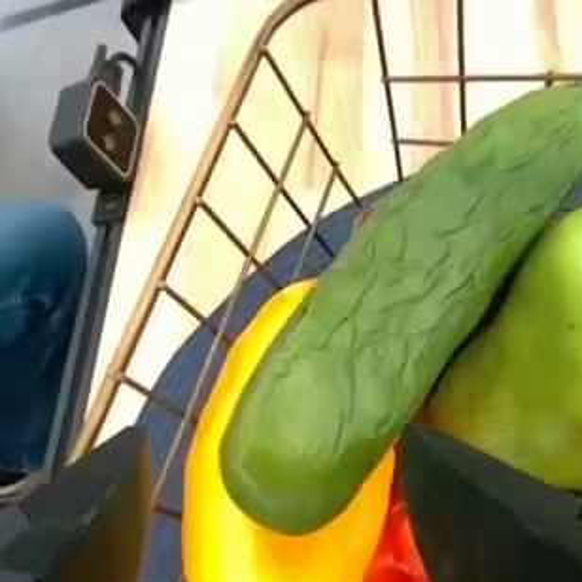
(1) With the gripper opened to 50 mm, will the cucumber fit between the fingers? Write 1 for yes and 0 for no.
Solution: 1
